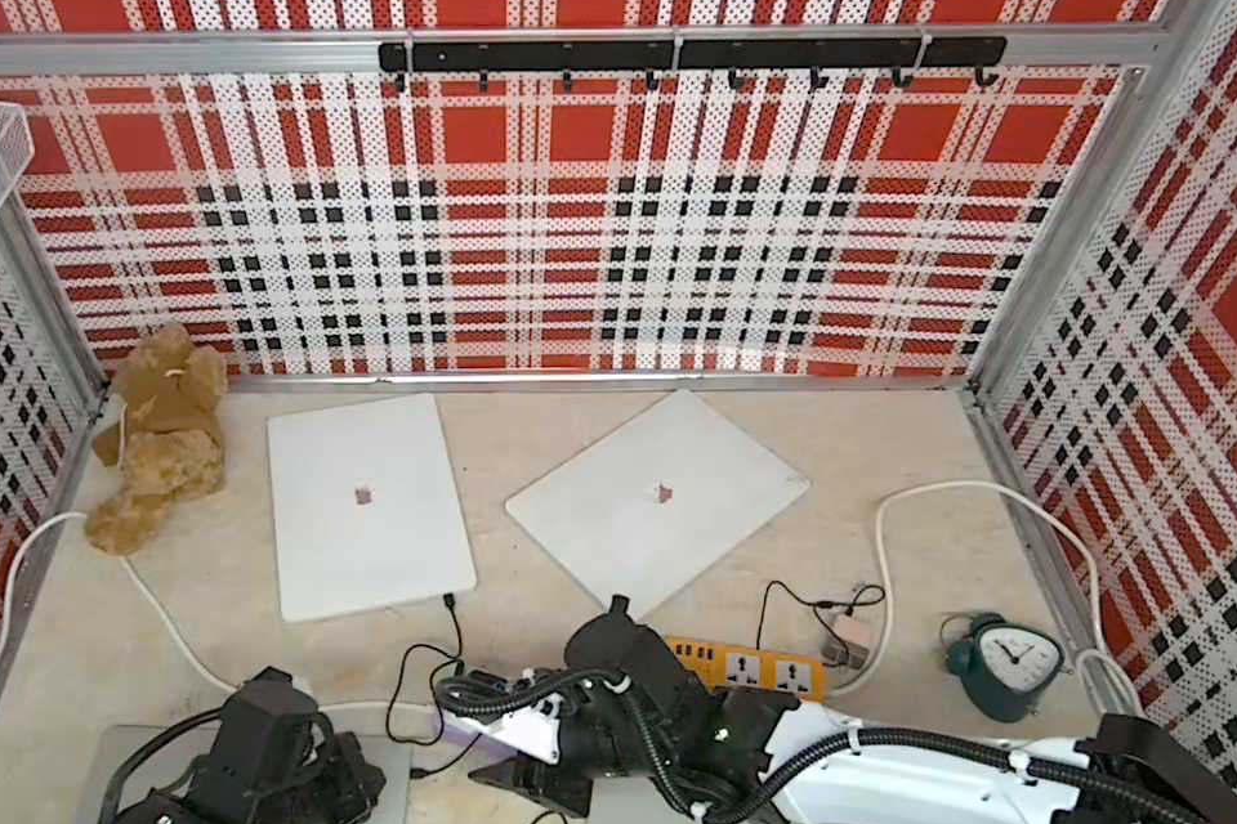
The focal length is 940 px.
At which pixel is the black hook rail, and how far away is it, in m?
(655, 57), 0.896 m
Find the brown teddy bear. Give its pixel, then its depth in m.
(166, 442), 0.971 m
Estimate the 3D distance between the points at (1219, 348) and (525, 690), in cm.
71.8
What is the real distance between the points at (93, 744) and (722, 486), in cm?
73.4
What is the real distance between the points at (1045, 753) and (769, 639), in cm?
50.5
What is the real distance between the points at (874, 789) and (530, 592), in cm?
53.0
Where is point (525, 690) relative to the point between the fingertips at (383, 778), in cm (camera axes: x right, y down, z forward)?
12.5, -9.6, -7.6
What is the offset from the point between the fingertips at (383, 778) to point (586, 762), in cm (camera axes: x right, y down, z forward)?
16.9, -5.7, -14.0
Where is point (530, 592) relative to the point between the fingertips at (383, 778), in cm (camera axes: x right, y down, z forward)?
13.6, -14.1, 18.9
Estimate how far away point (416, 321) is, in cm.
123.2
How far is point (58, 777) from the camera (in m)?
0.91
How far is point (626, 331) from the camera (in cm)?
125.9
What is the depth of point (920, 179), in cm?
105.6
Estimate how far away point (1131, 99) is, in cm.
94.2
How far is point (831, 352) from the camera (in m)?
1.26
